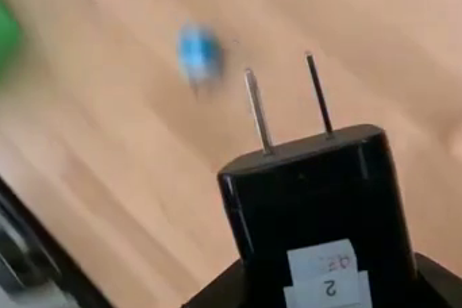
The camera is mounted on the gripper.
- In the actual world, the small blue-and-white charger block seen at x=199, y=50 is how far from the black plug-in charger seen at x=311, y=188?
- about 32.5 centimetres
- Ignore everything else; how wide is the small blue-and-white charger block?
- about 3.6 centimetres
- From where the camera stands, is the black plug-in charger or the small blue-and-white charger block closer?
- the black plug-in charger
